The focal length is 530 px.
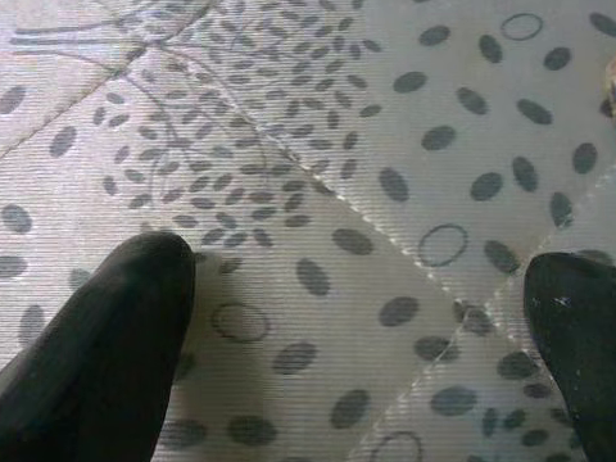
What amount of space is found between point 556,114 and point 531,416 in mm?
67

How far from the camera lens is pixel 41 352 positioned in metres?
0.07

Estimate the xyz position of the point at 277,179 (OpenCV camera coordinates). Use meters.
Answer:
(-0.007, -0.012, 0.116)

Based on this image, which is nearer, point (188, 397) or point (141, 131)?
point (188, 397)

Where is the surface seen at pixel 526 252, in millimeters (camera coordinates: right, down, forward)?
(45, 4, 105)

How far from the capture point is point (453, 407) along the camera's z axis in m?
0.10

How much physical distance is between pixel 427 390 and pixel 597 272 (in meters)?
0.04

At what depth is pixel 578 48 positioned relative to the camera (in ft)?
0.41

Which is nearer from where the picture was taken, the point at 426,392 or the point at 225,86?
the point at 426,392

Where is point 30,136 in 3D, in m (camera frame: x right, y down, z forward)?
(-0.066, -0.022, 0.127)

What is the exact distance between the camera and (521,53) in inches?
4.90

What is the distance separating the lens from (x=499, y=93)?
0.12m

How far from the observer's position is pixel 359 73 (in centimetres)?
12.6

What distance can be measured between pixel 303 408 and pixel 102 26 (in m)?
0.11

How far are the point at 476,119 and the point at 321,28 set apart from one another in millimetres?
46

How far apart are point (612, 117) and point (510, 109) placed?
0.91 inches

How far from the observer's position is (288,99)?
0.12m

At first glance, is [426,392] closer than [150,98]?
Yes

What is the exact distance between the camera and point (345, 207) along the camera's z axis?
0.368 ft

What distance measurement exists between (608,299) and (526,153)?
0.05 metres

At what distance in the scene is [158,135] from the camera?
124 millimetres
